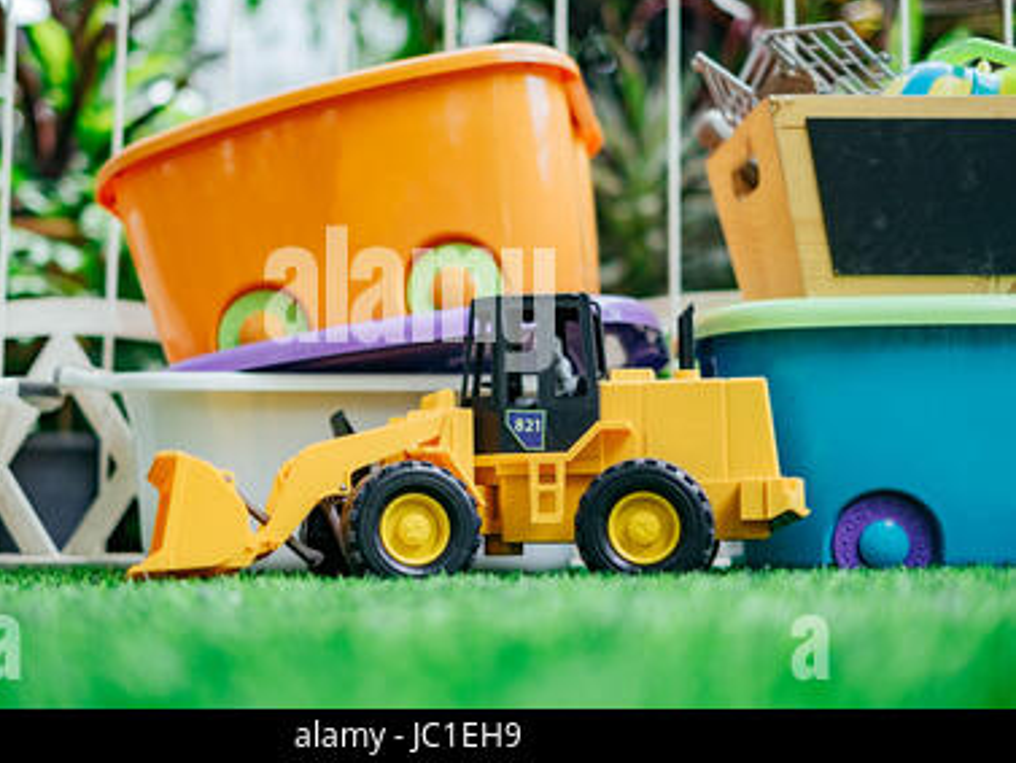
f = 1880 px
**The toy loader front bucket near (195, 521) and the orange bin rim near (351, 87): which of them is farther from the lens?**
the orange bin rim

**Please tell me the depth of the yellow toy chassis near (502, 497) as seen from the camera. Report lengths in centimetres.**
166.8 centimetres

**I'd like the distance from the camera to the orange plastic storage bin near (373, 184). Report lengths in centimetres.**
185.7 centimetres

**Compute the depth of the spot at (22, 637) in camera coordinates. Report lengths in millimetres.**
1245 millimetres

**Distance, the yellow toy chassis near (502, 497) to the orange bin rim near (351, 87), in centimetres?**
45.1 centimetres

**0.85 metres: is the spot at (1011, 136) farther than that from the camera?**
yes

